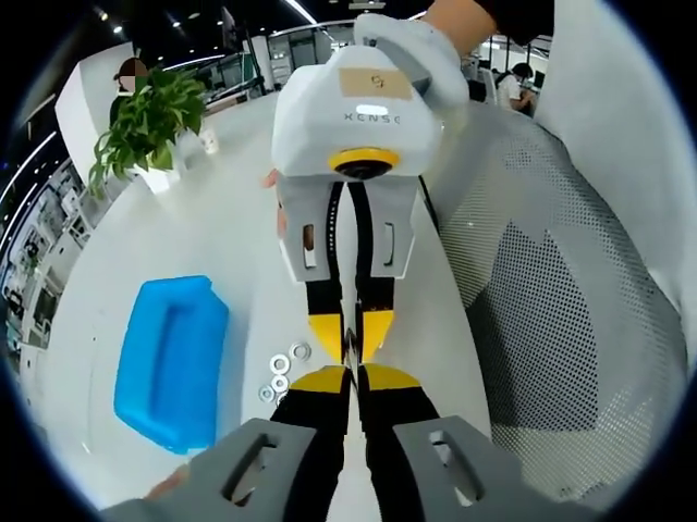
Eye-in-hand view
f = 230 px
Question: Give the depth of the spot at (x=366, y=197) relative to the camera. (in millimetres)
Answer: Its depth is about 134 mm.

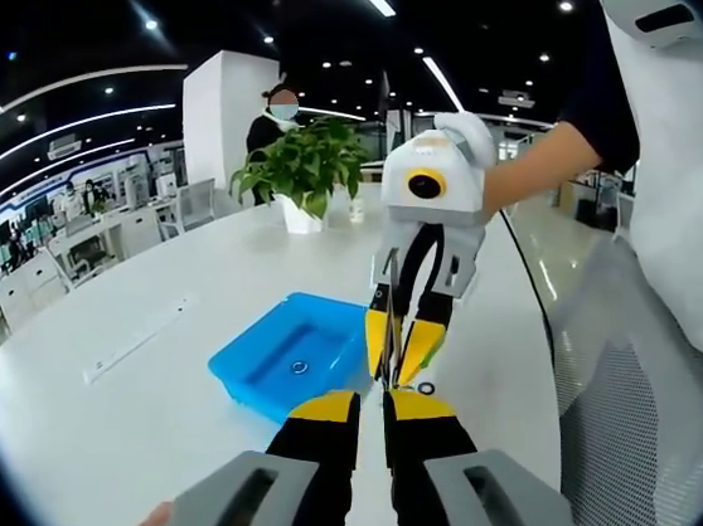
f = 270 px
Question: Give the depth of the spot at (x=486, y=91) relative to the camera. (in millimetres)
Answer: Its depth is about 4083 mm.

